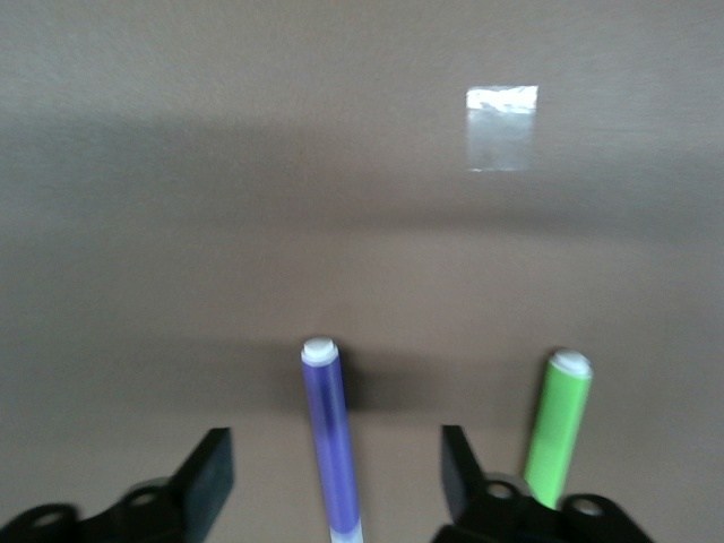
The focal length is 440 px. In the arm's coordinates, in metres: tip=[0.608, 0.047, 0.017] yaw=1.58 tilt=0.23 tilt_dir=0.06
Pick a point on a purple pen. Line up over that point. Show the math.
Purple pen: pixel (333, 434)
Where the gripper would land: (340, 410)
Gap right in the image ≈ -0.003 m
Gap up in the image ≈ -0.012 m
Image right, in the arm's axes = (cos(yaw), sin(yaw)) = (cos(1.58), sin(1.58)) = (-0.009, 1.000)
Image up, in the arm's axes = (-sin(yaw), cos(yaw)) = (-1.000, -0.009)
Move = gap right × image right + gap up × image up = -0.003 × (-0.009, 1.000) + (-0.012) × (-1.000, -0.009) = (0.012, -0.003) m
Goal = tip + move = (0.608, 0.047) + (0.012, -0.003) = (0.620, 0.044) m
Length of the move = √(0.012² + (-0.003)²) = 0.012 m
Lined up before moving (within 0.02 m)? 0.012 < 0.02, so yes
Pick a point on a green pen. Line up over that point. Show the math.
Green pen: pixel (558, 430)
Where the gripper would land: (340, 410)
Gap right in the image ≈ 0.095 m
Gap up in the image ≈ -0.015 m
Image right, in the arm's axes = (cos(yaw), sin(yaw)) = (cos(1.58), sin(1.58)) = (-0.009, 1.000)
Image up, in the arm's axes = (-sin(yaw), cos(yaw)) = (-1.000, -0.009)
Move = gap right × image right + gap up × image up = 0.095 × (-0.009, 1.000) + (-0.015) × (-1.000, -0.009) = (0.014, 0.095) m
Goal = tip + move = (0.608, 0.047) + (0.014, 0.095) = (0.622, 0.142) m
Length of the move = √(0.014² + 0.095²) = 0.096 m
Lined up before moving (within 0.02 m)? 0.096 ≥ 0.02, so no
